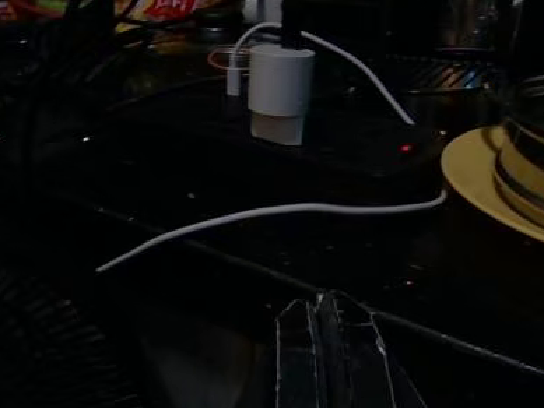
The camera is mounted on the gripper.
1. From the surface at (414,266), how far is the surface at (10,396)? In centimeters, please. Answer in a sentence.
The direct distance between the surface at (414,266) and the surface at (10,396) works out to 23.8 cm.
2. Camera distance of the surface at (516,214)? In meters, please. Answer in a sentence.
From the viewpoint of this photo, the surface at (516,214) is 0.277 m away.
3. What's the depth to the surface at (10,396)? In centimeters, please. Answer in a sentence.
The distance from the camera to the surface at (10,396) is 31.9 cm.
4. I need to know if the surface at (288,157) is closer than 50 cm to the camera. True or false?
true
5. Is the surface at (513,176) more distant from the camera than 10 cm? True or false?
true
